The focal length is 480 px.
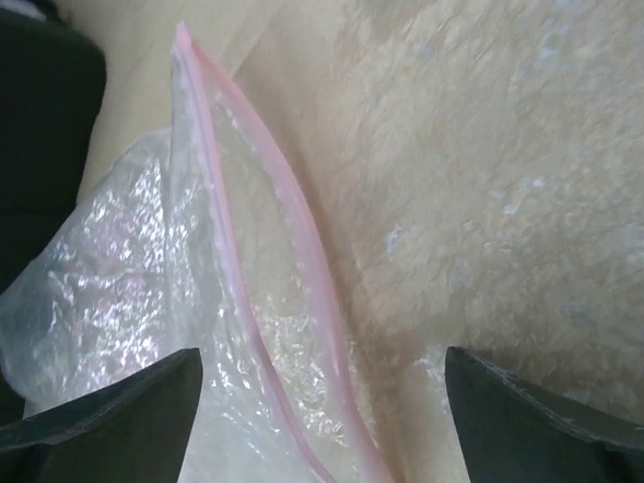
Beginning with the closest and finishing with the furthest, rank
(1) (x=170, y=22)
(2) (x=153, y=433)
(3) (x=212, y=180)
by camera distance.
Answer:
(2) (x=153, y=433) < (3) (x=212, y=180) < (1) (x=170, y=22)

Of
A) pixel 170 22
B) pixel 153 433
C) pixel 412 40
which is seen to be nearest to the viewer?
pixel 153 433

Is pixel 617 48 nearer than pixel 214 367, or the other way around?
pixel 617 48

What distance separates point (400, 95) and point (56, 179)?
29.2 cm

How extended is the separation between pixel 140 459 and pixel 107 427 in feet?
0.06

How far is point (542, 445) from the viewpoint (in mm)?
79

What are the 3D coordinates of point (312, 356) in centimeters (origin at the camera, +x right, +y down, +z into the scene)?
(-0.4, 4.8, 20.0)

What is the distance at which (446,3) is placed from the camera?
0.15 m

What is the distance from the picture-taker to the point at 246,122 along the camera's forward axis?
215 mm

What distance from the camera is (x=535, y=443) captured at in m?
0.08

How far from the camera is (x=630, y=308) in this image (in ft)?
0.39

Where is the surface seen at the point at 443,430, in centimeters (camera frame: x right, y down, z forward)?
(4.1, 6.3, 15.9)

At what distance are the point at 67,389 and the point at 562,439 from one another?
36.7cm

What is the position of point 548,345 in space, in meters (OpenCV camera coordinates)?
(0.065, 0.030, 0.135)

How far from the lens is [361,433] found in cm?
18.3

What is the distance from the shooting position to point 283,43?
8.20 inches

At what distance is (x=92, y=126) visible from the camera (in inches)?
13.72

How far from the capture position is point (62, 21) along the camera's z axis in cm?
39.3

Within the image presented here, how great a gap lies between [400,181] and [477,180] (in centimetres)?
2.9

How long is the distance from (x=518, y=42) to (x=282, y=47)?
0.350 ft

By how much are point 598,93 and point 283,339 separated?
152 millimetres

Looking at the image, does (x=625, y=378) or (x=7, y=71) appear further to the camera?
(x=7, y=71)

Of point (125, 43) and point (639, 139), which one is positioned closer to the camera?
point (639, 139)
